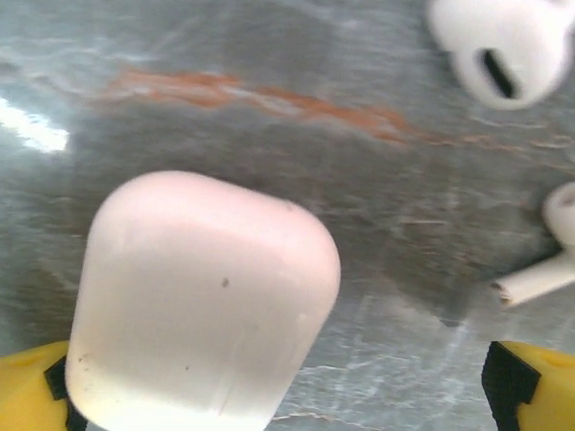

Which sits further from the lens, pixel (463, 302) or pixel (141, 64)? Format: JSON {"estimate": "pixel (463, 302)"}
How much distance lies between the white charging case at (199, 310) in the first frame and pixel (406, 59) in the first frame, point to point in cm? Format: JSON {"estimate_cm": 5.5}
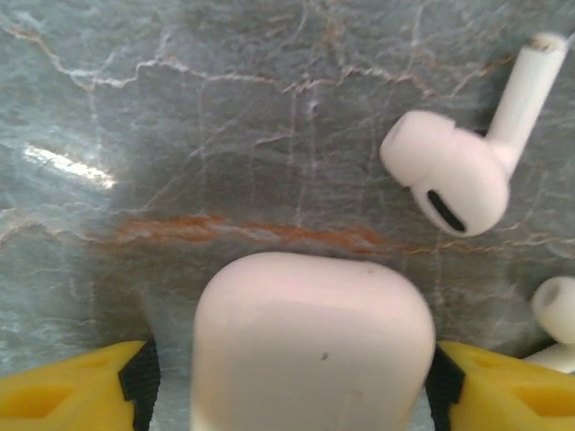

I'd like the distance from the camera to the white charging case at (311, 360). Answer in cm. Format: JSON {"estimate_cm": 7.2}
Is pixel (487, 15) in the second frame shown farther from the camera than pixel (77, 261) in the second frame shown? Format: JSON {"estimate": false}
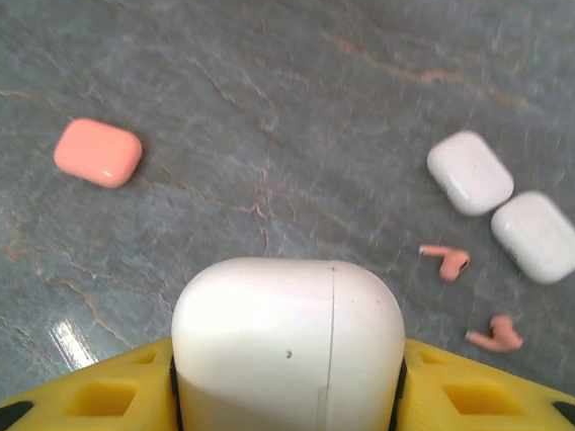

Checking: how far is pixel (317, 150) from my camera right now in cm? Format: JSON {"estimate_cm": 30.4}
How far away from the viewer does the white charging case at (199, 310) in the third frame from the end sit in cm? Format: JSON {"estimate_cm": 6.6}
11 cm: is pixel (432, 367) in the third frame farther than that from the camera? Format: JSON {"estimate": false}
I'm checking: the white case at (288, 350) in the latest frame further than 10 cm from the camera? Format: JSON {"estimate": false}
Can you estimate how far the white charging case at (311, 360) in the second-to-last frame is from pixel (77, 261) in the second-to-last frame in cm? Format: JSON {"estimate_cm": 5.2}
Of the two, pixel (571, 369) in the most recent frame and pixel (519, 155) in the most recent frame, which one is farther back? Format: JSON {"estimate": "pixel (519, 155) in the most recent frame"}
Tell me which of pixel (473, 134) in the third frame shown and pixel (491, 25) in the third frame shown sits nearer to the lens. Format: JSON {"estimate": "pixel (473, 134) in the third frame shown"}
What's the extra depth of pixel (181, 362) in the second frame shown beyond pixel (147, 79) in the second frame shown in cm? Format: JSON {"estimate_cm": 2.6}
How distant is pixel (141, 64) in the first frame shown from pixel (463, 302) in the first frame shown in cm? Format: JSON {"estimate_cm": 8.5}
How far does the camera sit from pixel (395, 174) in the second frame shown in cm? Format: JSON {"estimate_cm": 6.7}
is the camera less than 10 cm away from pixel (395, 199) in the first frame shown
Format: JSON {"estimate": true}
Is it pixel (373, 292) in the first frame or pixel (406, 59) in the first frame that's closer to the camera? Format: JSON {"estimate": "pixel (406, 59) in the first frame"}
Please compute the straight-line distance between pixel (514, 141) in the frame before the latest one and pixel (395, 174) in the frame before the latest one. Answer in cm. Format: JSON {"estimate_cm": 2.0}
